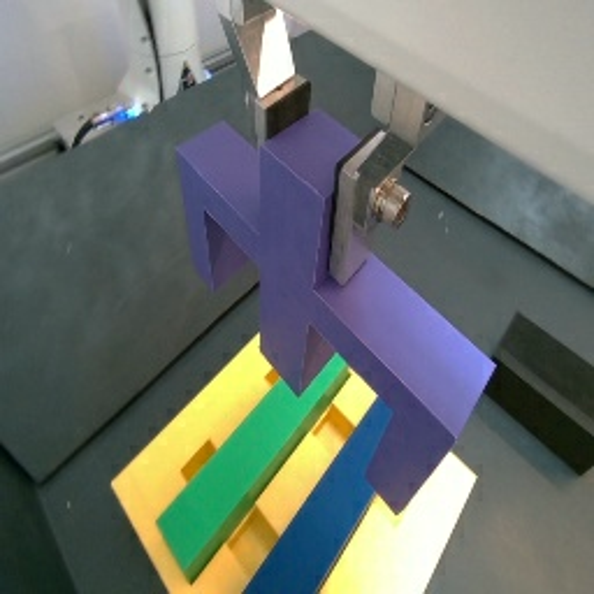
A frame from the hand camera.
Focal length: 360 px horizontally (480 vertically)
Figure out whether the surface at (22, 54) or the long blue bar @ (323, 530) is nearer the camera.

long blue bar @ (323, 530)

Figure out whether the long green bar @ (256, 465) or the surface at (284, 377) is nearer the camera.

surface at (284, 377)

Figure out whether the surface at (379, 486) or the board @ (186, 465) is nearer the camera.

surface at (379, 486)

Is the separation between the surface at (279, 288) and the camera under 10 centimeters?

no

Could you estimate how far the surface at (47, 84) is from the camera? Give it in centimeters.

77.8

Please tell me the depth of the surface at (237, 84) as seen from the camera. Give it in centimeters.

48.9

